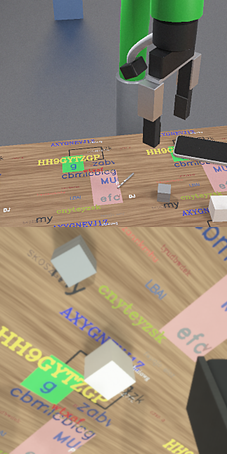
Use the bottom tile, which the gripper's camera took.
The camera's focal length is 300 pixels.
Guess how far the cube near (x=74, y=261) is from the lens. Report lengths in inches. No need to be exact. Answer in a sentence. Along the camera's viewing axis, the cube near (x=74, y=261) is 8 inches out.
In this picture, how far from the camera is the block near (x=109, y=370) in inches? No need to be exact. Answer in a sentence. The block near (x=109, y=370) appears at a camera distance of 10 inches.
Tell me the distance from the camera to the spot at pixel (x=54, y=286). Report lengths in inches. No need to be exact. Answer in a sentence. Seen from the camera, the spot at pixel (x=54, y=286) lies at a depth of 9 inches.
